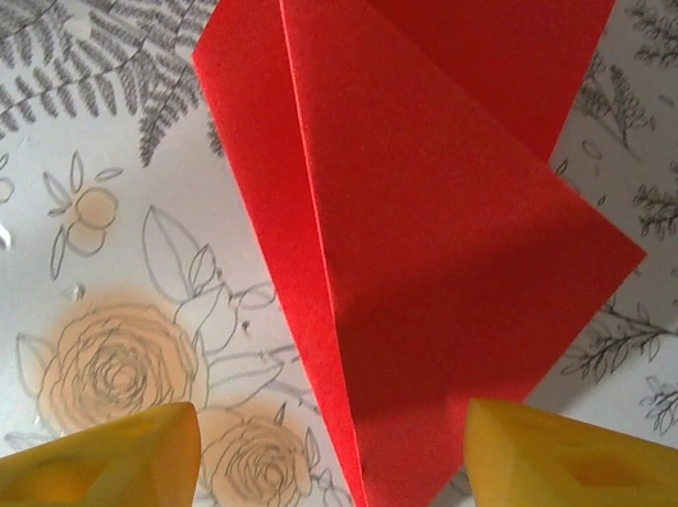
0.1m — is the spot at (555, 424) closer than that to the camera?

Yes

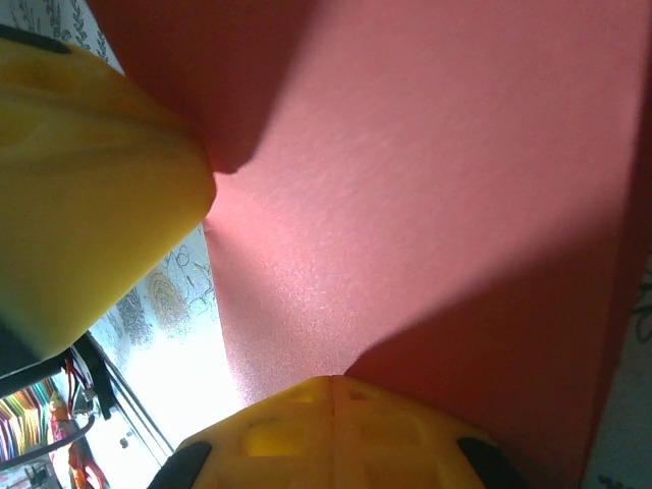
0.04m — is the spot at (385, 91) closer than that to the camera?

No

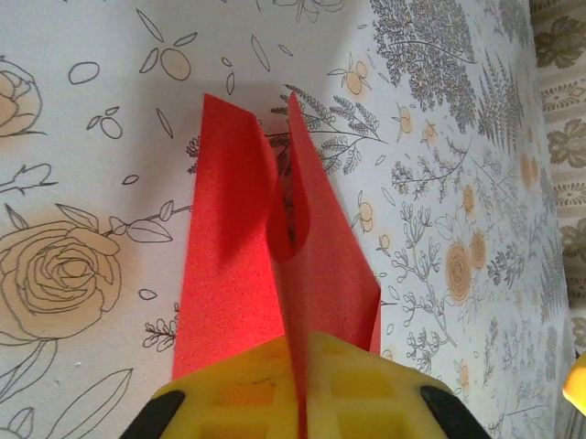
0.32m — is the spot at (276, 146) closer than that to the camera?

Yes

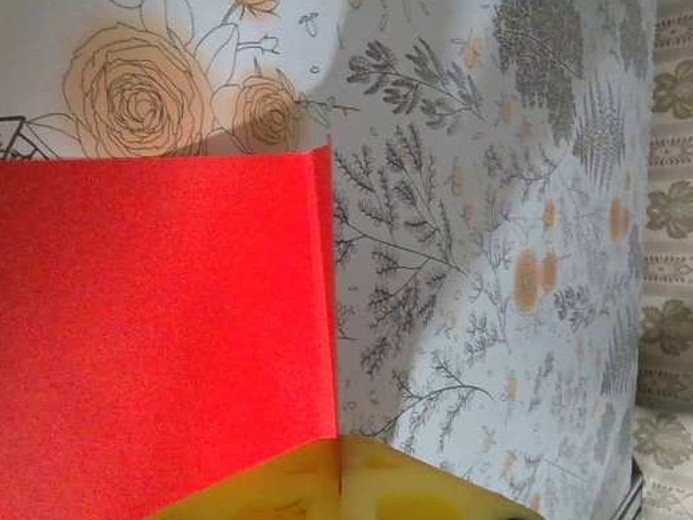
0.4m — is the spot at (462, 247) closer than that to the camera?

Yes

